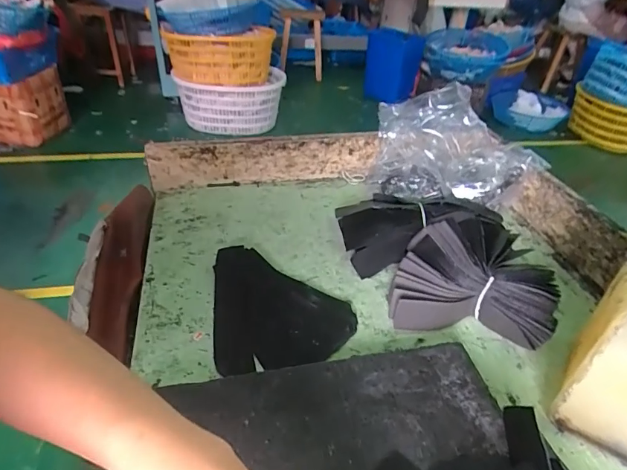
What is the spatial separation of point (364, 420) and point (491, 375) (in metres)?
0.150

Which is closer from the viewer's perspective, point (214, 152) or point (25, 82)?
point (214, 152)

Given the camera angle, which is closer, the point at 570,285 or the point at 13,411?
the point at 13,411

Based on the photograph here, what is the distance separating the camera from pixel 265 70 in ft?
8.692

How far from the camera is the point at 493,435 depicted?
1.100 feet

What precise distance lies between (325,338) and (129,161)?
1.832 meters

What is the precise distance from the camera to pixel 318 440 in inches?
12.84

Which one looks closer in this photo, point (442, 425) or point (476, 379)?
point (442, 425)

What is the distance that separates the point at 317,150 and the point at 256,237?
0.193 metres

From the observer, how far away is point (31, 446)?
1.085m

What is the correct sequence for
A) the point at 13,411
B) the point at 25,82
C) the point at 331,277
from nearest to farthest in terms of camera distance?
1. the point at 13,411
2. the point at 331,277
3. the point at 25,82

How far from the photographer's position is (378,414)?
0.345 meters

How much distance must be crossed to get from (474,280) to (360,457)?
0.229m

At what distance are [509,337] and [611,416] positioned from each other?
0.365 feet

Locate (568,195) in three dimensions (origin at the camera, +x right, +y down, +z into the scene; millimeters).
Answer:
(328, -50, 549)

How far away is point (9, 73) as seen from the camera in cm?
204.0

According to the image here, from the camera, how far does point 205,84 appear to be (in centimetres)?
235.0

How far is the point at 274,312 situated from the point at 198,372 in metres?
0.094

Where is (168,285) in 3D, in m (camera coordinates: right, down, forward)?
(-0.165, 0.058, 0.484)

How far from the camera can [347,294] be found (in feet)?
1.598

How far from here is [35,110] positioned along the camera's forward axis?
2155 millimetres

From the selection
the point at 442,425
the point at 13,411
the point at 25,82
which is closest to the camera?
the point at 13,411

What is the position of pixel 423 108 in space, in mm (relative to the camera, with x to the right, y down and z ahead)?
(175, -202, 678)
